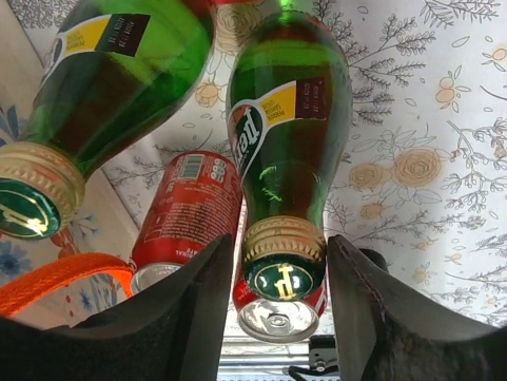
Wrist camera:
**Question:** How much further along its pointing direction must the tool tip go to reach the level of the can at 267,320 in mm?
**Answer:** roughly 20 mm

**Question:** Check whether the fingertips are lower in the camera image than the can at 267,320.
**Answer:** no

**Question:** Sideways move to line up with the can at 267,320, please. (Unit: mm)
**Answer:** left: 9 mm

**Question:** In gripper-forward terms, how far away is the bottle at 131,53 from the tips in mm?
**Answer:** roughly 59 mm

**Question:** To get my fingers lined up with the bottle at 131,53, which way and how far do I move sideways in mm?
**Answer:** left: 58 mm

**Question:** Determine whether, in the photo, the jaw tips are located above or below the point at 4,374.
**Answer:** above

